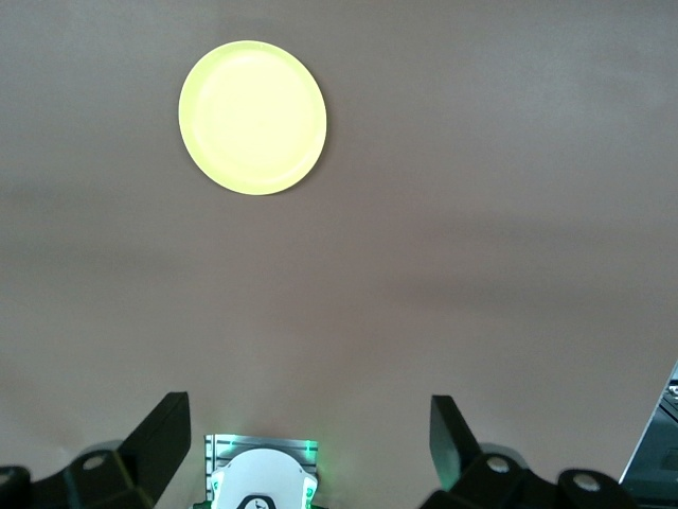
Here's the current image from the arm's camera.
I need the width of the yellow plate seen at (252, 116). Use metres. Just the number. 0.184
